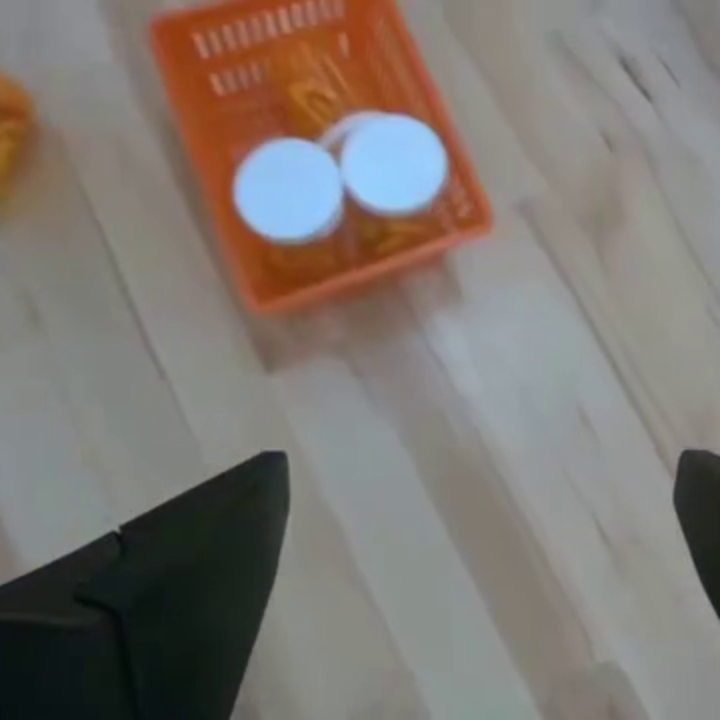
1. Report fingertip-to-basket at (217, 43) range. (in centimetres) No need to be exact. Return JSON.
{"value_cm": 29}
